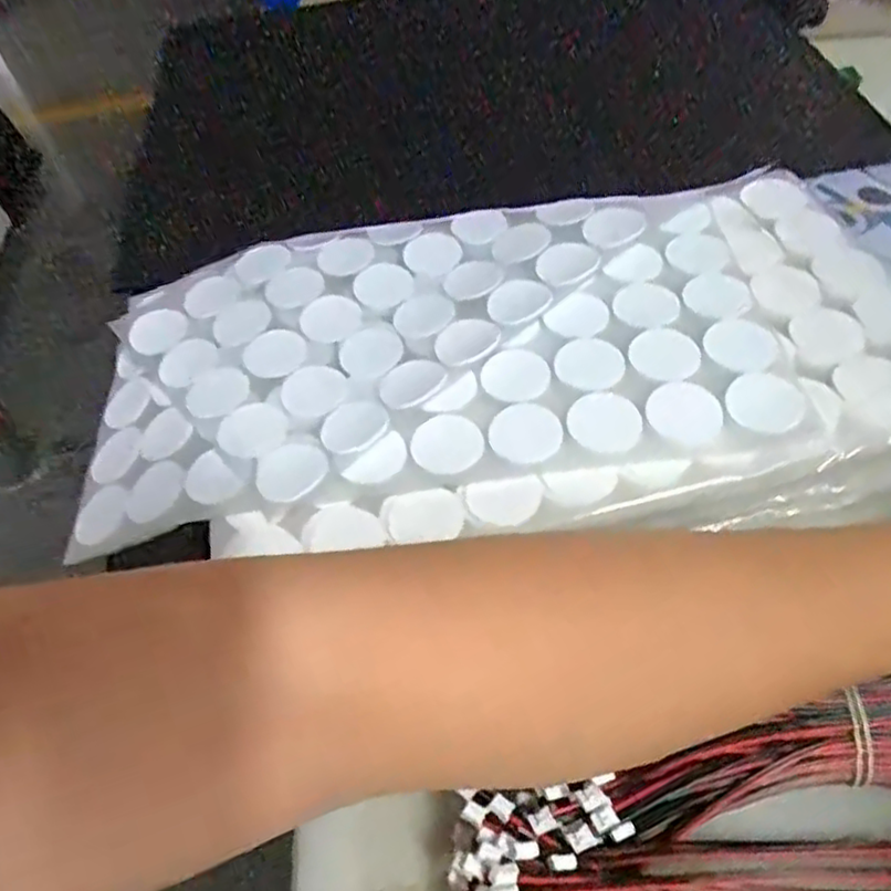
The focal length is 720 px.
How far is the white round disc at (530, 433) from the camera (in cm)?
27.9
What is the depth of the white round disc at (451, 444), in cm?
28.0
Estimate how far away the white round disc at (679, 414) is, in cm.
27.5
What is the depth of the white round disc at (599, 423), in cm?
27.7
